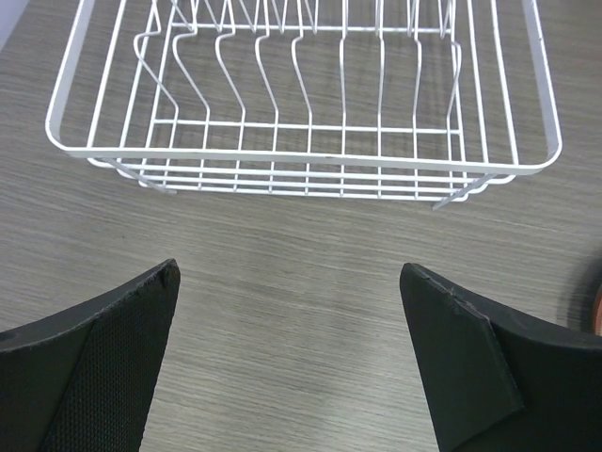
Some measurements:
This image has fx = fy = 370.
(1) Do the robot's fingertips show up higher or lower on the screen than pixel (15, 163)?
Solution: Lower.
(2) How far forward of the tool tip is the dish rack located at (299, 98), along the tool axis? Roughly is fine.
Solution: 9 in.
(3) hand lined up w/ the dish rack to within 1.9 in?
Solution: No.
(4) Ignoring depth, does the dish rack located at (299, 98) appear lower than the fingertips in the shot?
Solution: No.
